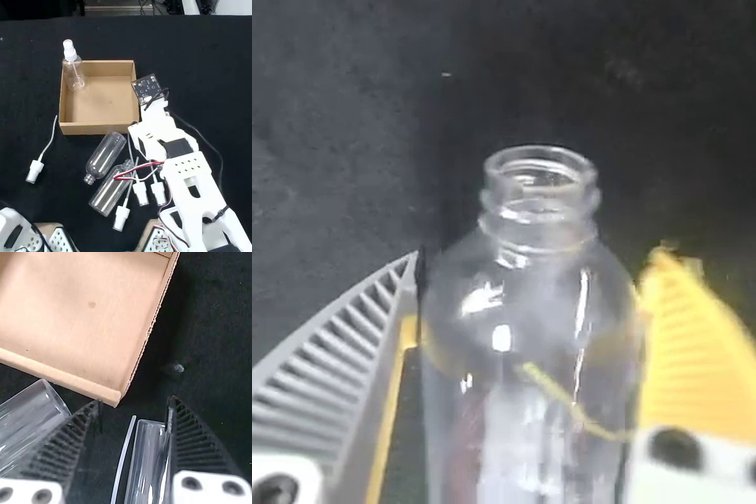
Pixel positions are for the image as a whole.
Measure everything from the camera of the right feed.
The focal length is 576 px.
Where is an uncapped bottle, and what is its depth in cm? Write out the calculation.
Position in the image: (535, 289)
Edges: (420, 324), (640, 324)
Span in pixels = 640 - 420 = 220 px
Real span ≈ 4.3 cm
Distance = focal length * real span / span in pixels = 576 * 4.3 / 220 = 11.3 cm
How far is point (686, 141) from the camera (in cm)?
12.0
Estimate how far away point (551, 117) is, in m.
0.122
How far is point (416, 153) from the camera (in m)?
0.130
